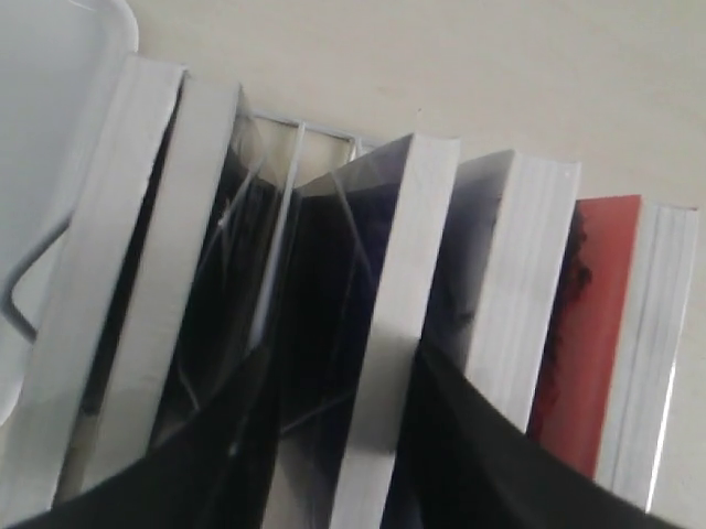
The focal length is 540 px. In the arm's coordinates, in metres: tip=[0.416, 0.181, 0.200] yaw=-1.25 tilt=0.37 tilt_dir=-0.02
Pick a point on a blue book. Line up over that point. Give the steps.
Blue book: pixel (403, 281)
Spot straight below the gripper: (348, 386)
Error right in the image ≈ 0.012 m
Error up in the image ≈ 0.023 m
Image right, in the arm's axes = (cos(yaw), sin(yaw)) = (cos(-1.25), sin(-1.25)) = (0.315, -0.949)
Image up, in the arm's axes = (-sin(yaw), cos(yaw)) = (0.949, 0.315)
Move = error right × image right + error up × image up = 0.012 × (0.315, -0.949) + 0.023 × (0.949, 0.315) = (0.026, -0.004) m
Target = tip + move = (0.416, 0.181) + (0.026, -0.004) = (0.442, 0.177) m
Distance to move = √(0.026² + (-0.004)²) = 0.026 m
Already lined up (within 0.02 m)? 0.026 ≥ 0.02, so no
